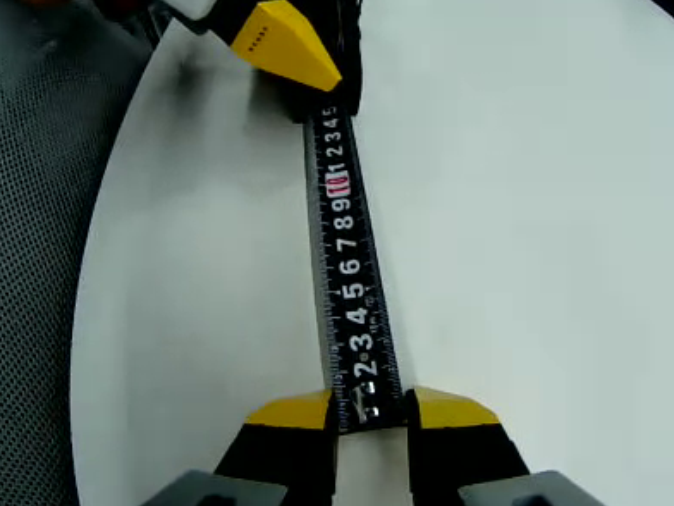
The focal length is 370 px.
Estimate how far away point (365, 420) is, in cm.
10.8
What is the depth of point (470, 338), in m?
0.135
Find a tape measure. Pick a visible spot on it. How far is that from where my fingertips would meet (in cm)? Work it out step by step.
Where the fingertips would meet: at (372, 385), depth ≈ 12.5 cm
Tape measure: at (353, 317), depth ≈ 12.7 cm
Ahead = object depth - fingertip depth = 12.7 - 12.5 = 0.2 cm
Right of the fingertips ≈ -0.7 cm
Down from the fingertips ≈ -2.7 cm
Distance = √(ahead² + right² + down²) = √(0.2² + (-0.7)² + (-2.7)²) = 2.8 cm
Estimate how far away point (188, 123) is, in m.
0.206
